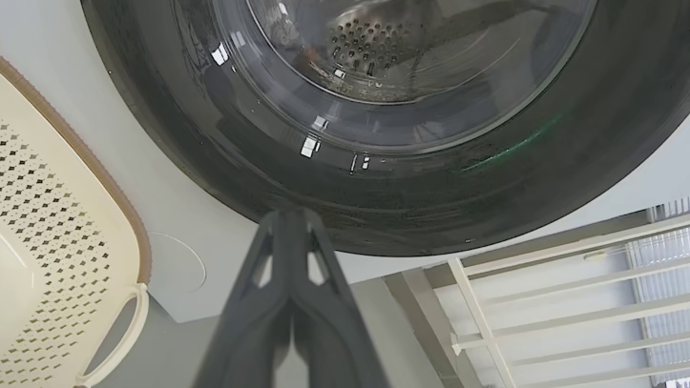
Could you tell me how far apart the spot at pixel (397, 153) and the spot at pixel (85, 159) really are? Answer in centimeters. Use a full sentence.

The actual distance between the spot at pixel (397, 153) and the spot at pixel (85, 159) is close to 28 centimeters.

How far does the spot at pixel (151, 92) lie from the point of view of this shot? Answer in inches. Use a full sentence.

In camera coordinates, the spot at pixel (151, 92) has a depth of 14 inches.

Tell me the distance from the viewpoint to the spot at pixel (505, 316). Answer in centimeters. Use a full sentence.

In this image, the depth of the spot at pixel (505, 316) is roughly 161 centimeters.

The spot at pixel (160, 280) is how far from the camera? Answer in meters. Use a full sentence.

Looking through the camera, the spot at pixel (160, 280) is about 0.55 meters away.

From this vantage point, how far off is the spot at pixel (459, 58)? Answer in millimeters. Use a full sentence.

The range from the camera to the spot at pixel (459, 58) is 361 millimeters.

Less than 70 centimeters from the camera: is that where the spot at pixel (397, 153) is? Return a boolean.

true

